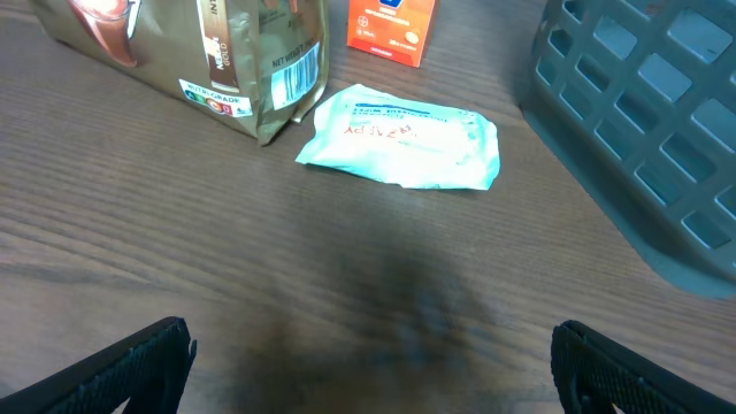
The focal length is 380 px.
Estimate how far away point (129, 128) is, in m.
0.253
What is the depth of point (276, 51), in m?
0.210
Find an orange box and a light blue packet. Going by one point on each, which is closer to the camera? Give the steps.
Orange box: pixel (389, 23), depth ~ 30.1 cm
Light blue packet: pixel (412, 144), depth ~ 23.4 cm
Depths: 23.4 < 30.1
Closer to the camera: light blue packet
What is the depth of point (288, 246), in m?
0.217
